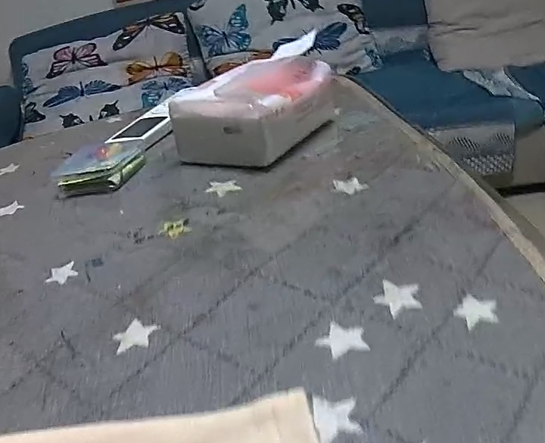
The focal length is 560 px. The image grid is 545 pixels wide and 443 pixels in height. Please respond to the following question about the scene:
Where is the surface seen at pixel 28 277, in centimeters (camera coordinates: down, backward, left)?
(3.0, -33.5, 15.7)

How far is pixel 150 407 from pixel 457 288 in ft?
0.500

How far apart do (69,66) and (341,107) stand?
1.621 metres

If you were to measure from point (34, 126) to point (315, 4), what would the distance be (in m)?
1.046

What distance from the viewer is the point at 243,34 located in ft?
6.302

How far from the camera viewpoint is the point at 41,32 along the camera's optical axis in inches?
76.41

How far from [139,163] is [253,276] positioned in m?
0.213

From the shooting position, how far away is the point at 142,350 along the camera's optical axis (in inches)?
9.92

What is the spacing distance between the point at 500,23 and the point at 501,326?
2092 mm

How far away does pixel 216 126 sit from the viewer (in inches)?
16.53

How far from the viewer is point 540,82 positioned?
1.708m

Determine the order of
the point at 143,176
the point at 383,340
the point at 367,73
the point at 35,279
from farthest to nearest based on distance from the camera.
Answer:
the point at 367,73 → the point at 143,176 → the point at 35,279 → the point at 383,340

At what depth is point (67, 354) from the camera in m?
0.258

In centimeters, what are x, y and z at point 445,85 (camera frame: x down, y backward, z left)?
(-46.6, -175.9, -55.2)

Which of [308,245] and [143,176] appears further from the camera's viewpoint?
[143,176]

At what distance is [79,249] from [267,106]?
16.4 cm

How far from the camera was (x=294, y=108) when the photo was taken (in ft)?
1.423

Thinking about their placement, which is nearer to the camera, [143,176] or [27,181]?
[143,176]

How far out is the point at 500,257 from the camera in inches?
10.98

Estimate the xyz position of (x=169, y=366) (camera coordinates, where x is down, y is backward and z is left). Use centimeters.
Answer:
(6.3, -23.9, 4.6)

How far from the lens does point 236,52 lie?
75.68 inches

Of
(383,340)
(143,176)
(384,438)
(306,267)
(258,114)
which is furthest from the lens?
(143,176)

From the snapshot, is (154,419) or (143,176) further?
(143,176)
